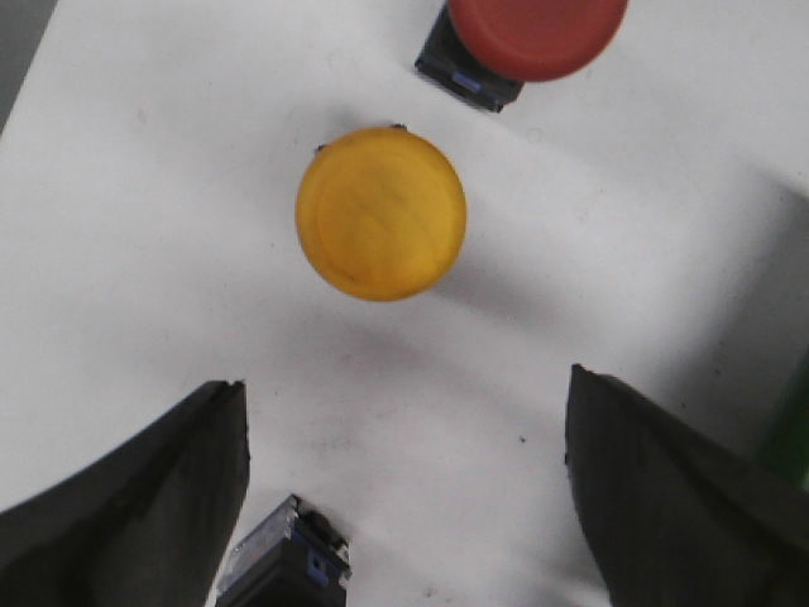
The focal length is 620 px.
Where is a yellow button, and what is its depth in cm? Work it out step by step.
Position in the image: (381, 195)
Edge pixels: (381, 128), (381, 300)
Span in pixels = 300 - 128 = 172 px
True span ≈ 3.8 cm
Distance = focal length · true span / span in pixels = 620 · 3.8 / 172 = 13.7 cm
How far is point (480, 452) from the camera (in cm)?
22.9
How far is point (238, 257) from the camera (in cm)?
21.0
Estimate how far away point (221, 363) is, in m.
0.217
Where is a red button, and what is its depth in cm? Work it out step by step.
Position in the image: (529, 41)
Edge pixels: (463, 40), (609, 40)
Span in pixels = 609 - 463 = 146 px
True span ≈ 3.1 cm
Distance = focal length · true span / span in pixels = 620 · 3.1 / 146 = 13.2 cm
